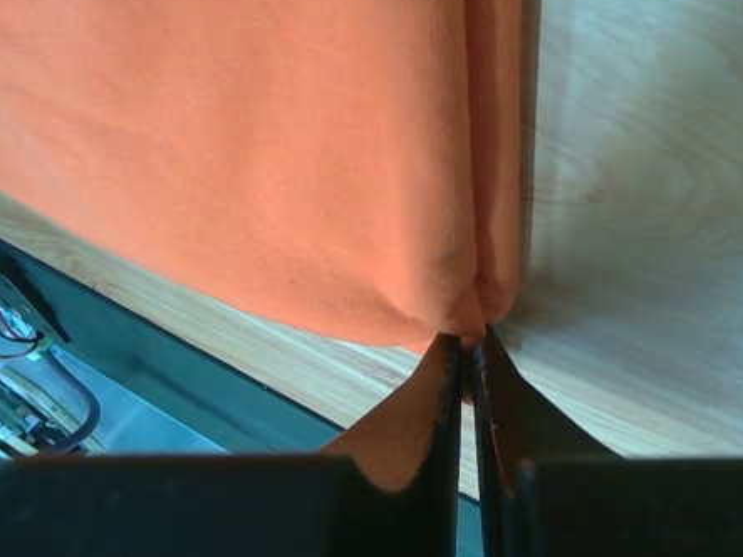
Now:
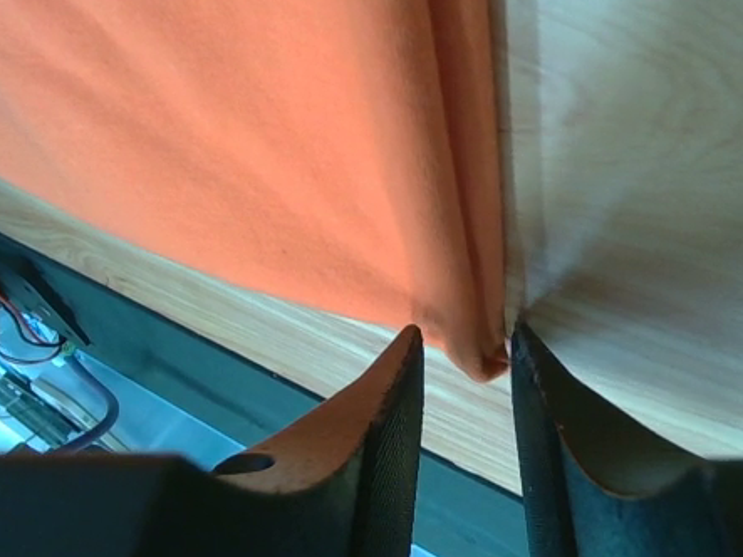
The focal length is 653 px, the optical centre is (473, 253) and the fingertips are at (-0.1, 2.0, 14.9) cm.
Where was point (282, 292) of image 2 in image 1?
[289, 319]
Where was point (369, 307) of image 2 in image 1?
[375, 335]
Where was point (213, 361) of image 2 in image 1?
[203, 369]
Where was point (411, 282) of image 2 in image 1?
[418, 314]
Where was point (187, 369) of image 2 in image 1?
[173, 375]
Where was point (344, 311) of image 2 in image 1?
[349, 337]
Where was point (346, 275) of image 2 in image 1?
[354, 306]
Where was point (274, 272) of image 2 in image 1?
[282, 300]
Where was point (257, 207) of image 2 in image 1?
[272, 241]
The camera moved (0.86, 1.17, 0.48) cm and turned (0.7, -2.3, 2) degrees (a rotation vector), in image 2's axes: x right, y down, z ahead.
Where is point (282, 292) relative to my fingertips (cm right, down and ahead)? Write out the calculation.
Match in image 1: (289, 319)
Lens distortion: small
Corrected for the turn = (289, 319) rotated by (-0.7, 2.3, -2) degrees = (319, 332)
Disparity in y = 332 - 292 = 40 px
Pixels from centre = 332 - 253 = 79 px
Depth = (focal length · move down - pixels from centre · move ahead) / disparity = (653 · 1.17 - 79 · 0.48) / 40 = (764.01 - 37.92) / 40 = 726.09 / 40 = 18.2 cm
Right of the camera = (x - centre x) · depth / focal length = (282 - 473) · 18.2 / 653 = -5.3 cm
Down from the camera = (y - centre y) · depth / focal length = (292 - 253) · 18.2 / 653 = 1.1 cm
From the fingertips = (right, down, depth) - fingertips = (-5.3, 1.1, 18.2) - (-0.1, 2.0, 14.9) = (-5.2, -0.9, 3.3) cm
Would closing now pinch that exact spot? no
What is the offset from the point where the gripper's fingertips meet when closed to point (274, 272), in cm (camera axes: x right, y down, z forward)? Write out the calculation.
Match in image 1: (282, 300)
Lens distortion: small
Corrected for the turn = (282, 300) rotated by (-0.7, 2.3, -2) degrees = (312, 314)
Disparity in y = 314 - 272 = 42 px
Pixels from centre = 314 - 253 = 61 px
Depth = (focal length · move down - pixels from centre · move ahead) / disparity = (653 · 1.17 - 61 · 0.48) / 42 = (764.01 - 29.28) / 42 = 734.73 / 42 = 17.5 cm
Right of the camera = (x - centre x) · depth / focal length = (274 - 473) · 17.5 / 653 = -5.3 cm
Down from the camera = (y - centre y) · depth / focal length = (272 - 253) · 17.5 / 653 = 0.5 cm
From the fingertips = (right, down, depth) - fingertips = (-5.3, 0.5, 17.5) - (-0.1, 2.0, 14.9) = (-5.2, -1.5, 2.6) cm
Would closing now pinch that exact spot? no
